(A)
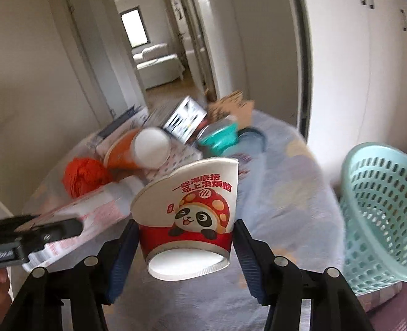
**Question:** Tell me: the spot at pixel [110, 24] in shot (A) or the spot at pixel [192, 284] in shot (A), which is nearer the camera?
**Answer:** Looks like the spot at pixel [192, 284] in shot (A).

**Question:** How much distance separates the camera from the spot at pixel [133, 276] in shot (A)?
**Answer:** It's 7 inches away.

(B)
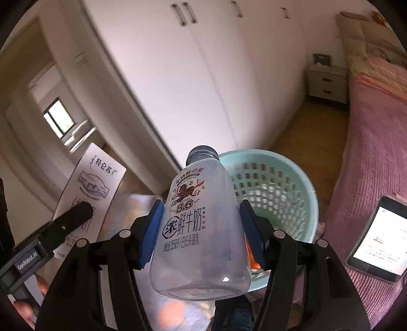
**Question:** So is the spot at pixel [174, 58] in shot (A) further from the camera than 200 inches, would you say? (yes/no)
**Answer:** no

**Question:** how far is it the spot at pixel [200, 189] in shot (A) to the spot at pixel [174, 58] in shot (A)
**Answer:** Approximately 145 inches.

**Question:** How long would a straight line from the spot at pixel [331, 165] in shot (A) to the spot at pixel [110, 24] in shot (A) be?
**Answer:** Roughly 90 inches.

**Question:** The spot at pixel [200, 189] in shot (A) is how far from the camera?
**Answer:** Close to 4 inches.

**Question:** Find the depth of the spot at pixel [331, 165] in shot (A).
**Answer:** Its depth is about 27 inches.

